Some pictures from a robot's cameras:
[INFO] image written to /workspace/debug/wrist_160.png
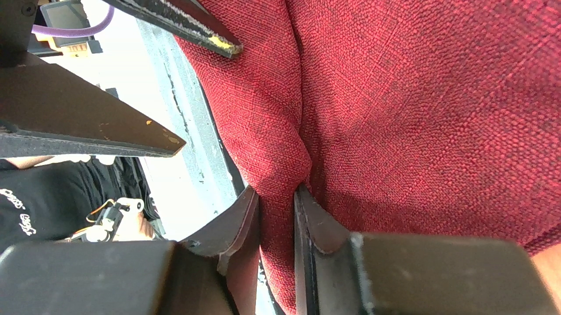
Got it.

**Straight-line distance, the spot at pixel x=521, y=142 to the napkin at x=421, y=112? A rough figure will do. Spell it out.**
Twenty-six millimetres.

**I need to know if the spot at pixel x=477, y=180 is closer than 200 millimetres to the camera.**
Yes.

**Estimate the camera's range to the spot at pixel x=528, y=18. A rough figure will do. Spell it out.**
Sixty-two millimetres.

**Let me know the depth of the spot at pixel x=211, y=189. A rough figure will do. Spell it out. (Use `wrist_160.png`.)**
Two hundred eighty-nine millimetres.

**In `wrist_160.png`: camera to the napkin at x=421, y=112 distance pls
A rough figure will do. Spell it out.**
Eighty-seven millimetres.

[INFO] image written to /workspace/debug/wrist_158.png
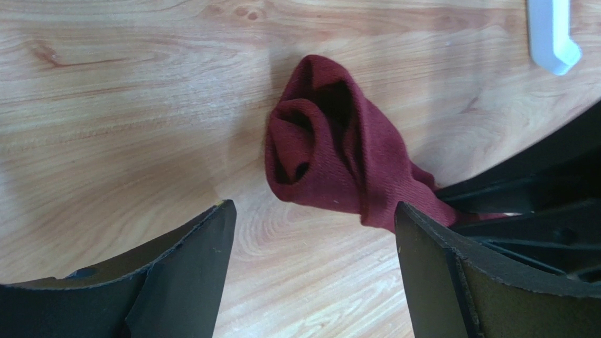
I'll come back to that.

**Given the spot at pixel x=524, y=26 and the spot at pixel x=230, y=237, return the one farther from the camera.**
The spot at pixel x=524, y=26.

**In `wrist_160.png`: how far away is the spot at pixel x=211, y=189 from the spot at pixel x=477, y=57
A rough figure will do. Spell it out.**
Two hundred fifty-five millimetres.

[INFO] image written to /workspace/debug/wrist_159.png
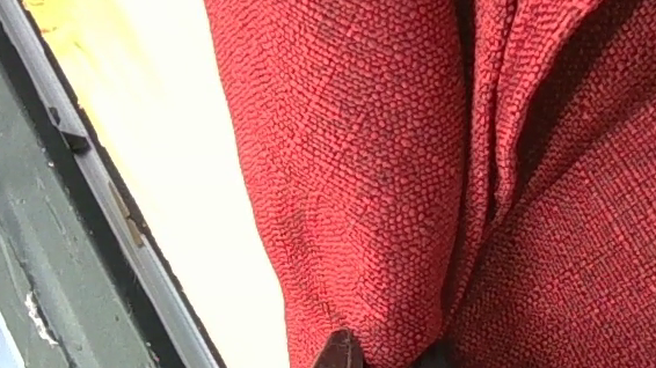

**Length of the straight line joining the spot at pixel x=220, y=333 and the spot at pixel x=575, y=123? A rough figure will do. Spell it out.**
One hundred thirty-nine millimetres.

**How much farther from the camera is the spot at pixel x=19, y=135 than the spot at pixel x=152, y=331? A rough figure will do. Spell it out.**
Forty-eight millimetres.

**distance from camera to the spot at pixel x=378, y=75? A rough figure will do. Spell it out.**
One hundred fifteen millimetres.

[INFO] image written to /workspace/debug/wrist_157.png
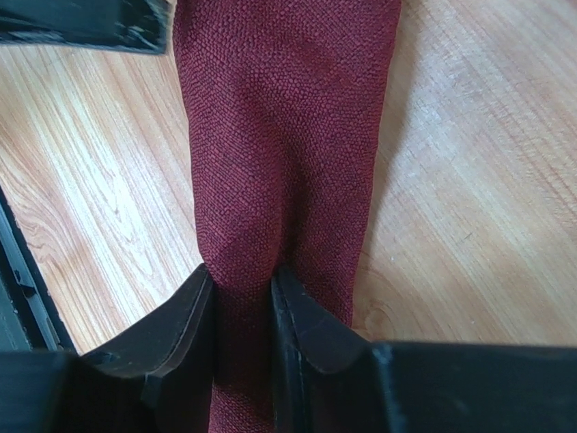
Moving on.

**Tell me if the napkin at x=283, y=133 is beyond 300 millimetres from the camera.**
No.

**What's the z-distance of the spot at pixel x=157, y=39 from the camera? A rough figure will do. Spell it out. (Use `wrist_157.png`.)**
One hundred seven millimetres.

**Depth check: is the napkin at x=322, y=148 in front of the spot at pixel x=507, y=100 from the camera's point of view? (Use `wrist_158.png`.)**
Yes.

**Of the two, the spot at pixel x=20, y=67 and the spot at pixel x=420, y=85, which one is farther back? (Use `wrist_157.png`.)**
The spot at pixel x=20, y=67.

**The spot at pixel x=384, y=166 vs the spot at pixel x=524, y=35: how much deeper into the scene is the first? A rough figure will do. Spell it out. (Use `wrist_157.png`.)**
Twenty-one millimetres.

